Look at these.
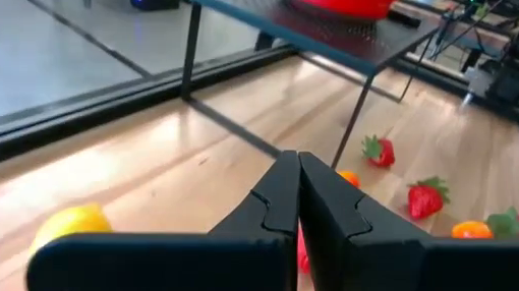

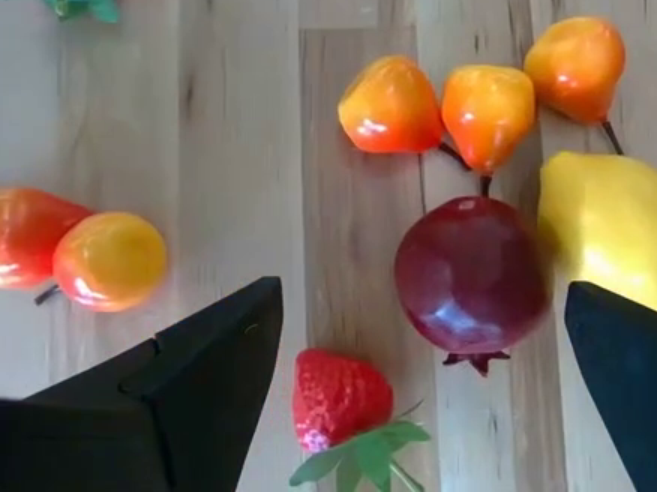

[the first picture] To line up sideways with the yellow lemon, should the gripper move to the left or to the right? left
